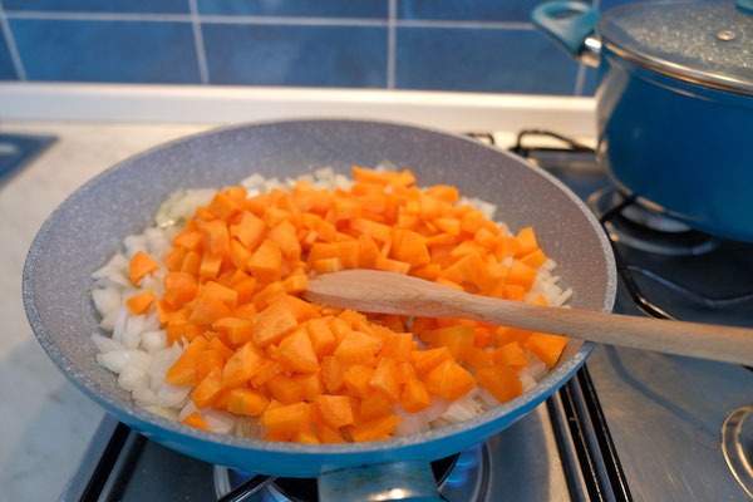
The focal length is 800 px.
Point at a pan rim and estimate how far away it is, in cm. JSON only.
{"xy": [303, 448], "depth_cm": 35.4}
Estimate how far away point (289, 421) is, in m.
0.408
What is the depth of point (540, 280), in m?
0.517
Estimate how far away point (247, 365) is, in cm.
42.7
